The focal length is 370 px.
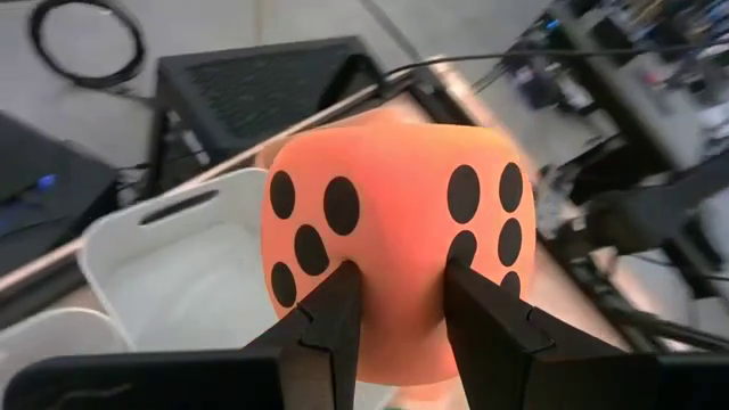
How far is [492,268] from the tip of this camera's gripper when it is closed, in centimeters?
2.9

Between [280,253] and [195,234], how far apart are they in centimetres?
21.9

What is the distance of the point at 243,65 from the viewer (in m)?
0.786

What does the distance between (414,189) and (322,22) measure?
7.063 ft

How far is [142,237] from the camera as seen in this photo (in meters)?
0.262

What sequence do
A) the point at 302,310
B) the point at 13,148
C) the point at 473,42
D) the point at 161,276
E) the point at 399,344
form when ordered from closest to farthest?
1. the point at 302,310
2. the point at 399,344
3. the point at 161,276
4. the point at 13,148
5. the point at 473,42

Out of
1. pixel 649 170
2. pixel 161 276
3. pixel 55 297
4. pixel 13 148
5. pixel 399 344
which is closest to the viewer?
pixel 399 344

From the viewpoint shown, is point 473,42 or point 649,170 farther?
point 473,42

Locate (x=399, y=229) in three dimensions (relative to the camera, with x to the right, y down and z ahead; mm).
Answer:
(8, 5, 92)

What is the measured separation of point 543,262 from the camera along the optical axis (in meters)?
0.574

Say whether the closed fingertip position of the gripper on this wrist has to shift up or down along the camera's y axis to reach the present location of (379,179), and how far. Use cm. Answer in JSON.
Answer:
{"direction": "up", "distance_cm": 2.7}

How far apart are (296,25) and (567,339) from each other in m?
2.066

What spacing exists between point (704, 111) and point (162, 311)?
1194mm

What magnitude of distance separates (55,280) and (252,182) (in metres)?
0.144

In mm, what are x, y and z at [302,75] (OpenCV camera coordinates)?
(-153, -313, 867)

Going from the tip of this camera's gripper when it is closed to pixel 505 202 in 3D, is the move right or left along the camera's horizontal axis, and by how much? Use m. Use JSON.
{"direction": "right", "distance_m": 0.033}

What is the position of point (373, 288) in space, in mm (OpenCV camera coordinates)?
(1, 21, 96)

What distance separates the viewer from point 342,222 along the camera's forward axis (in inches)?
4.01

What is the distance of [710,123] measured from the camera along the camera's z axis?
34.69 inches

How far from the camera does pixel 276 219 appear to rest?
0.410 ft

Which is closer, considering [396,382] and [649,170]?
[396,382]

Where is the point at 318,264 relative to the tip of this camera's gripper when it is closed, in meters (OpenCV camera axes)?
(-0.025, -0.002, 0.001)

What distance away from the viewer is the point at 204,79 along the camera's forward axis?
2.359 ft

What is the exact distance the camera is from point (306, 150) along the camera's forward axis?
0.362 ft

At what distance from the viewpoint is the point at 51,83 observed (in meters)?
1.114

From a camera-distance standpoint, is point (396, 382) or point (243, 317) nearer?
point (396, 382)

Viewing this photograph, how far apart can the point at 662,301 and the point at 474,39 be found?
2.646 meters
